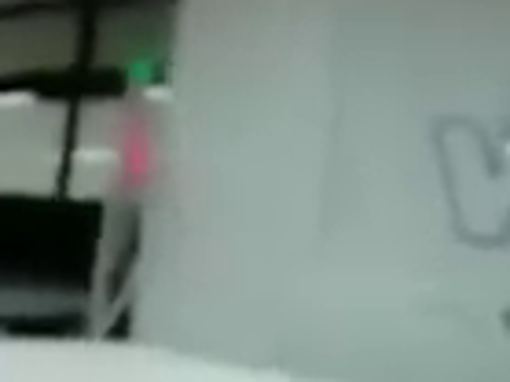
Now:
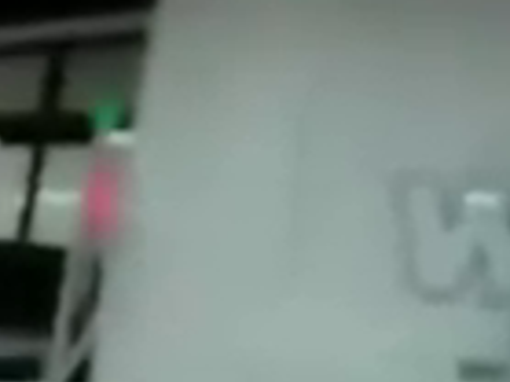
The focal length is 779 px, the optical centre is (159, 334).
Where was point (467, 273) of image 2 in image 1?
out of view
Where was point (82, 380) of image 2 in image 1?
[122, 334]
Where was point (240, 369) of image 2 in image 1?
[282, 320]
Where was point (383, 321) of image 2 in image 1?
[426, 270]
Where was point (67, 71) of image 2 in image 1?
[100, 26]
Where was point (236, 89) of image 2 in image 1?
[272, 38]
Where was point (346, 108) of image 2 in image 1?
[384, 54]
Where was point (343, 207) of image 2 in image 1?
[383, 155]
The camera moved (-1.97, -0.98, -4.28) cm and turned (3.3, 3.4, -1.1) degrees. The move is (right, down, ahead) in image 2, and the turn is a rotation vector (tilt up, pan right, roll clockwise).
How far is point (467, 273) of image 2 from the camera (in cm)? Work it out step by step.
Match in image 1: out of view, so can't triangulate
Depth by eye ~ 274.7 cm
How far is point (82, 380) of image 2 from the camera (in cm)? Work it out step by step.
Match in image 1: (122, 334)
Lens distortion: small
With the camera's turn undone = (122, 334) rotated by (-3.3, -3.4, 1.1) degrees = (75, 378)
Disparity in x = 75 - 82 = -7 px, too small to triangulate
Depth by eye ~ 328.7 cm
